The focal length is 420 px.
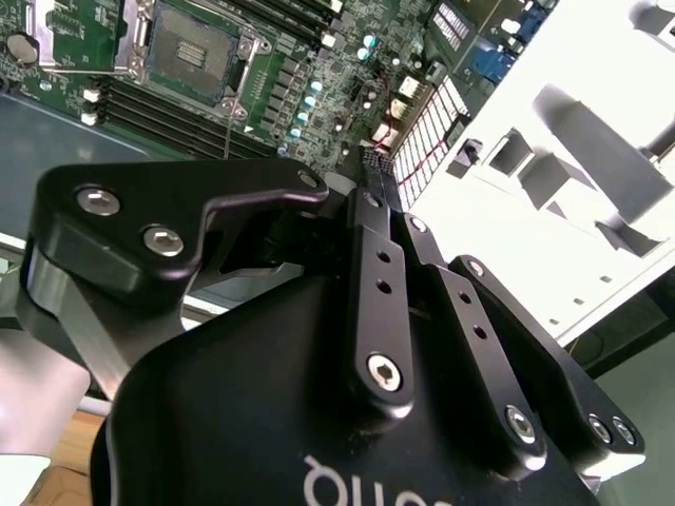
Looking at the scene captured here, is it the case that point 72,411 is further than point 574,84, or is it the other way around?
point 72,411

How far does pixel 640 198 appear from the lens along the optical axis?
0.241 metres

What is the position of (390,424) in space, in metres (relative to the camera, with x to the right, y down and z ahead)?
(0.009, 0.028, 0.067)

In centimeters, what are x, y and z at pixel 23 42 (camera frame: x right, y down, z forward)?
(-22.5, -15.1, 29.9)

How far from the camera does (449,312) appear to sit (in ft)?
0.317

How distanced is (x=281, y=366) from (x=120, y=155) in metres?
0.333

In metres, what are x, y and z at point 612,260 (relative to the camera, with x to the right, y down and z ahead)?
(0.296, 0.010, 0.443)

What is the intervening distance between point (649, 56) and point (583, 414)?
0.335 meters

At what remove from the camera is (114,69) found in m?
0.301

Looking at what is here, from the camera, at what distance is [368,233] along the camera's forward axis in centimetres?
10.6

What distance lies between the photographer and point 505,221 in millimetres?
414

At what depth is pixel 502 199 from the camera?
0.397 metres

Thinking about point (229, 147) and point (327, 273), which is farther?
point (229, 147)

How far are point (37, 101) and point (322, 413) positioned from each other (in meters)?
0.387

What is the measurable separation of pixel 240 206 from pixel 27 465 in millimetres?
420

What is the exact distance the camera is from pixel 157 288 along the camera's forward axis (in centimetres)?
7.0

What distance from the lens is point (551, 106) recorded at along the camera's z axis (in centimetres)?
33.5

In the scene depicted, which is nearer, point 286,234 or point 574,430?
point 574,430

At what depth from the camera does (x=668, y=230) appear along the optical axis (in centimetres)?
23.9

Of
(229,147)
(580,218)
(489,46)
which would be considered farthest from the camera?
(580,218)

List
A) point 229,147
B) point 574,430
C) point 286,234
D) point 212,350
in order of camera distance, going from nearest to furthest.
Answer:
point 212,350
point 574,430
point 286,234
point 229,147

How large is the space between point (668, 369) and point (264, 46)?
6.482ft

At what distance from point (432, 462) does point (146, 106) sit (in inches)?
13.53
